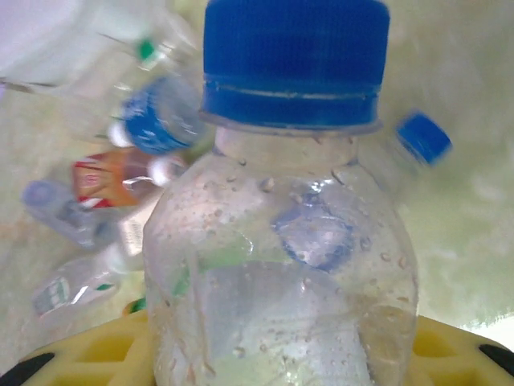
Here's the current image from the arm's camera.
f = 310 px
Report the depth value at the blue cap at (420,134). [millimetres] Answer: 175 mm
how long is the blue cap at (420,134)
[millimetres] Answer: 29 mm
